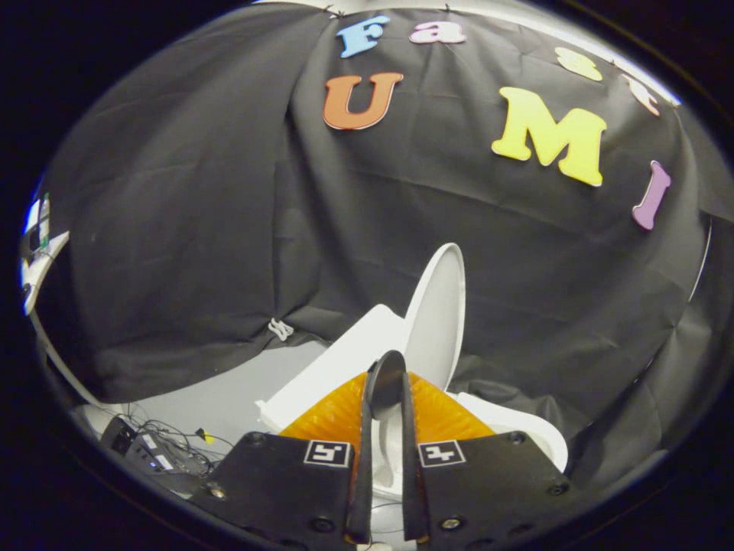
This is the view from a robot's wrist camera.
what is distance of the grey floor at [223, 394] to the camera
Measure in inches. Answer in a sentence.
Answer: The depth is 36.5 inches.
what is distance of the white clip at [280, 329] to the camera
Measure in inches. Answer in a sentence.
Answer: The depth is 57.3 inches.
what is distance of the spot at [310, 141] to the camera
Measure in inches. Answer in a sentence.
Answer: The depth is 36.7 inches.
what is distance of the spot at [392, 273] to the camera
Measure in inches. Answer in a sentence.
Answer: The depth is 43.0 inches.
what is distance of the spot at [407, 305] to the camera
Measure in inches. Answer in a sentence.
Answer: The depth is 44.1 inches.
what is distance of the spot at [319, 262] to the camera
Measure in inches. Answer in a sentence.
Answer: The depth is 52.1 inches.
